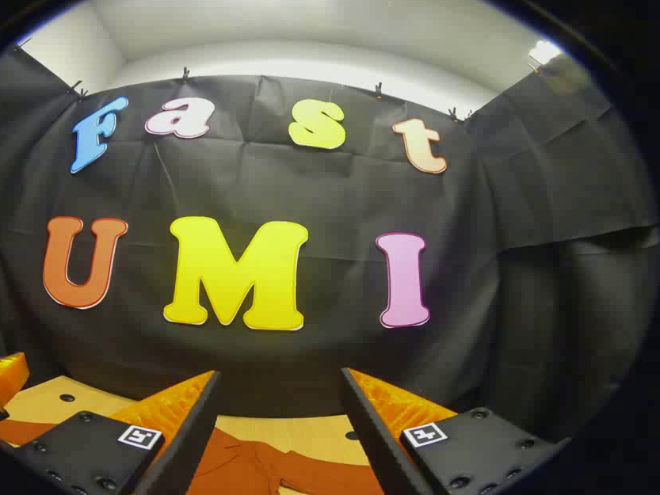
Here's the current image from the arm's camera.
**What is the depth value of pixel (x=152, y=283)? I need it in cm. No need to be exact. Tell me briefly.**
Looking through the camera, pixel (x=152, y=283) is about 51 cm away.

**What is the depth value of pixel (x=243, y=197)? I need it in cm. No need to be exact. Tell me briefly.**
Looking through the camera, pixel (x=243, y=197) is about 66 cm away.

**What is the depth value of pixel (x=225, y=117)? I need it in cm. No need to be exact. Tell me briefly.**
Looking through the camera, pixel (x=225, y=117) is about 72 cm away.

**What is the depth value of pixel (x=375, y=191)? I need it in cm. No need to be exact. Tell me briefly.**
Looking through the camera, pixel (x=375, y=191) is about 80 cm away.

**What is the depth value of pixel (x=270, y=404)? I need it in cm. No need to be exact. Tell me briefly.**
Looking through the camera, pixel (x=270, y=404) is about 58 cm away.

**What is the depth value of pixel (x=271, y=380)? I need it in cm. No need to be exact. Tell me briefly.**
Looking through the camera, pixel (x=271, y=380) is about 57 cm away.

